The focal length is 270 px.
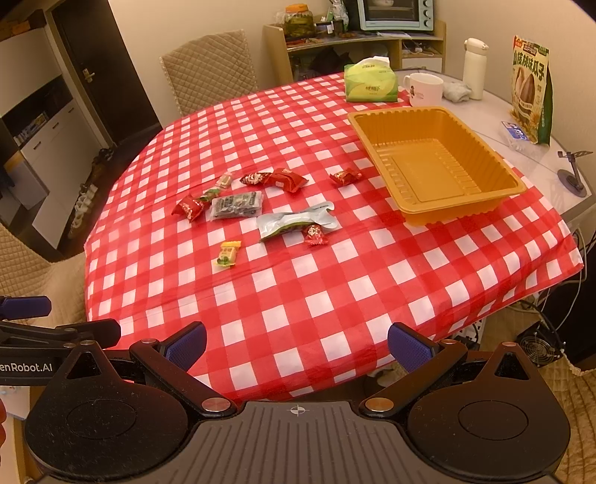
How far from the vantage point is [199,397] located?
2.35 inches

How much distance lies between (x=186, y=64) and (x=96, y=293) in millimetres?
1194

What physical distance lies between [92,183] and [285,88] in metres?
2.402

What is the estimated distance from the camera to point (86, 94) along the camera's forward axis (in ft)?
6.694

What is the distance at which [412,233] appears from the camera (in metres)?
0.359

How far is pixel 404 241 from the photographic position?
1.165ft

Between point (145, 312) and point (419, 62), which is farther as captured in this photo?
point (419, 62)

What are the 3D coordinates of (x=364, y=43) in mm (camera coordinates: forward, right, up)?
(1199, 380, 1213)

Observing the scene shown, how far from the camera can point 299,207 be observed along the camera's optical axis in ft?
1.404

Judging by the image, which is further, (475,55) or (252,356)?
(475,55)

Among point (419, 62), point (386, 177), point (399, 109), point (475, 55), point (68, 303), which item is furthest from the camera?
point (419, 62)

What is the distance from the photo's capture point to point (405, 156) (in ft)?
1.511

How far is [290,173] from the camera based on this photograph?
0.449 metres

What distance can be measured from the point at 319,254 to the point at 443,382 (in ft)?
0.977

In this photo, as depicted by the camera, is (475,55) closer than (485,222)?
No

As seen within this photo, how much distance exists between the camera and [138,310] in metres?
0.361

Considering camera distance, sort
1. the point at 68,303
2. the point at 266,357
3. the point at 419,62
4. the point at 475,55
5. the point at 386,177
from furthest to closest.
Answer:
the point at 419,62 > the point at 68,303 > the point at 475,55 > the point at 386,177 > the point at 266,357

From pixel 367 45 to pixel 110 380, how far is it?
5.666 feet

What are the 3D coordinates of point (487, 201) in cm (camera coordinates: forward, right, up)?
(31.7, 26.5, 7.8)

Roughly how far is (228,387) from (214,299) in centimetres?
11.8

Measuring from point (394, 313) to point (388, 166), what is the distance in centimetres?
27.2

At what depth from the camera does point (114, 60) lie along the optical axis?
1898 millimetres

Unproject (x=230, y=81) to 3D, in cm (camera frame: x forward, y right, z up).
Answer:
(116.9, -33.8, 88.3)
